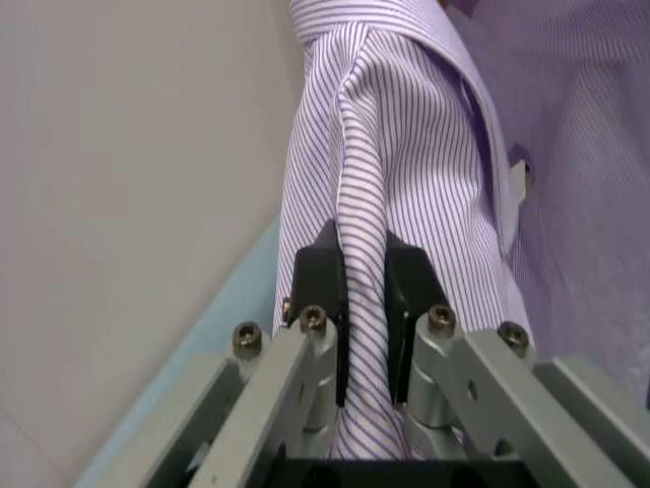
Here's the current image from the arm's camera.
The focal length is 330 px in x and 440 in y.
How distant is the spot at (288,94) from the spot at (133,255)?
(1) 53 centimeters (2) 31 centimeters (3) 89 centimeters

1

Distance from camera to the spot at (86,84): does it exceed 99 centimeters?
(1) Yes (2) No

2

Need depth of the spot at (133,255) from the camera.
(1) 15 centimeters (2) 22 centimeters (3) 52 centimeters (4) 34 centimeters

3

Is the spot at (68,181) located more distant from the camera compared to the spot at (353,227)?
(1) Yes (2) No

1

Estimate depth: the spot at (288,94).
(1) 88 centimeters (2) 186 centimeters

1

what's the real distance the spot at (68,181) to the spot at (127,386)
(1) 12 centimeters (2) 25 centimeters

2

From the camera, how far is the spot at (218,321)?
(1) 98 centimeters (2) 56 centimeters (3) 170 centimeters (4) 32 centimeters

2

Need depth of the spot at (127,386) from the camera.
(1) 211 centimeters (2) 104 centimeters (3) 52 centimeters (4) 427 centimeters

3

